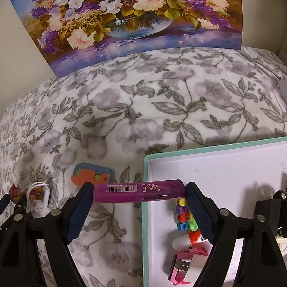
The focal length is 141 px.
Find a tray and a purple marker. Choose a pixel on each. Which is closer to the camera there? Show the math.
Tray: at (219, 163), depth ~ 17.5 cm
Purple marker: at (139, 191), depth ~ 11.0 cm
Comparison: 11.0 < 17.5
Answer: purple marker
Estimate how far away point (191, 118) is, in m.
0.212
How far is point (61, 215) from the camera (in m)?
0.065
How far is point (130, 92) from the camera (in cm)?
25.3
